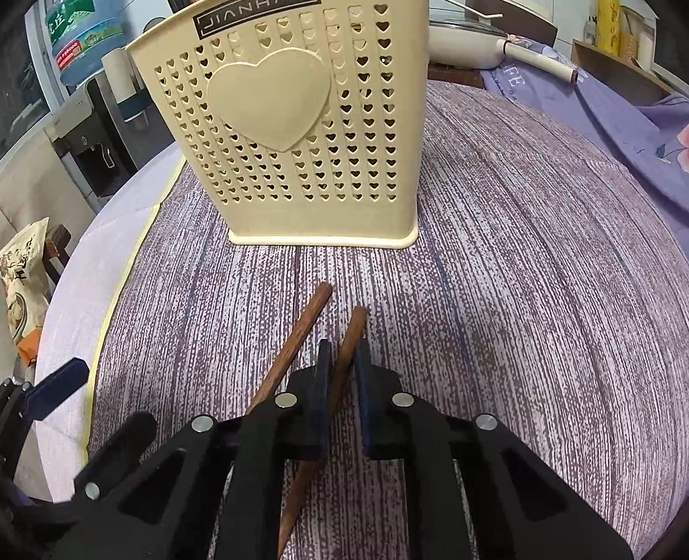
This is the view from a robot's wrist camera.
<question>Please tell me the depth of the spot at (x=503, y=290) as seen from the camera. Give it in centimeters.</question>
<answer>13.8 centimeters</answer>
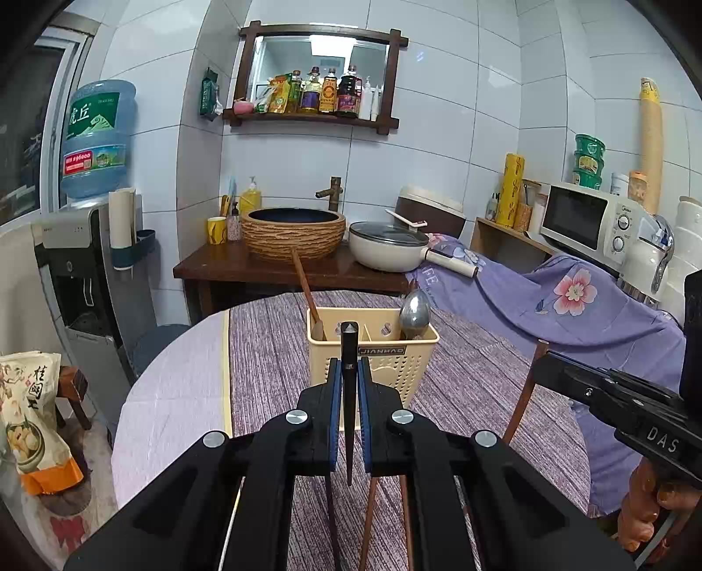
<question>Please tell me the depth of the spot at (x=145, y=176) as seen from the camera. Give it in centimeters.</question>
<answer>66.4 centimeters</answer>
